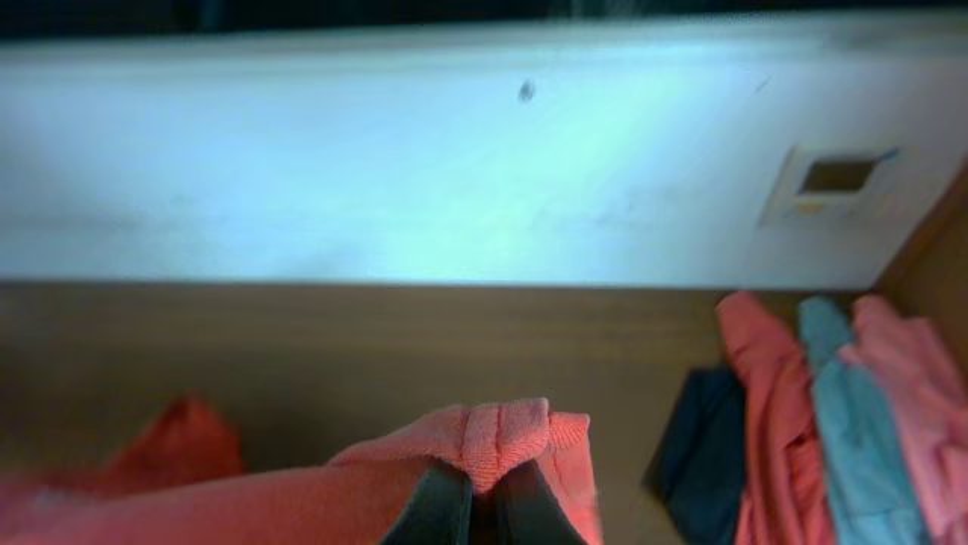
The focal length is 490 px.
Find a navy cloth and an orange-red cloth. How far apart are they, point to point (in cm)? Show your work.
Navy cloth: at (698, 471), depth ≈ 56.0 cm
Orange-red cloth: at (784, 515), depth ≈ 50.2 cm
Difference in the image plane ≈ 6.8 cm
Depth difference = 56.0 - 50.2 = 5.8 cm
Total distance = √(difference in the image plane² + depth difference²) = √(6.8² + 5.8²) = 8.9 cm
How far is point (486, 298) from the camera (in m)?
0.813
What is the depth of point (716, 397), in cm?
63.5
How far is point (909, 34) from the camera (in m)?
0.530
